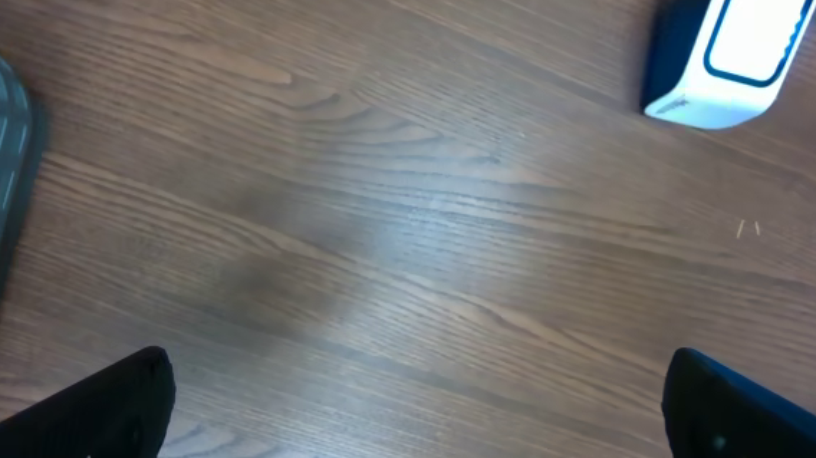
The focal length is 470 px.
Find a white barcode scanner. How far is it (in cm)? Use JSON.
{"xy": [733, 22], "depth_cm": 35.9}
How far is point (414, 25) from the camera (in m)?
0.395
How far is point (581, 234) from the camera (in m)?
0.417
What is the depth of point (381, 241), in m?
0.387
